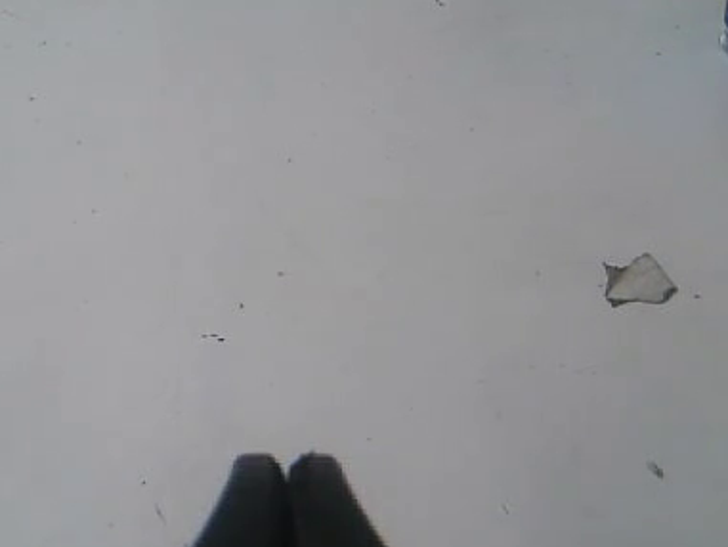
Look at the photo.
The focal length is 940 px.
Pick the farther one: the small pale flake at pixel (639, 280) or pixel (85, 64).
Pixel (85, 64).
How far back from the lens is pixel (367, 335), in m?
0.302 m.
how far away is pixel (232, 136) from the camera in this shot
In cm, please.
39.5 cm.
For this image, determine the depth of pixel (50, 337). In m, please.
0.324 m.
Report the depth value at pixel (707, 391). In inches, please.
10.6 in.
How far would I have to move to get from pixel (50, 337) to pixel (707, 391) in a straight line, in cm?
21.1 cm.
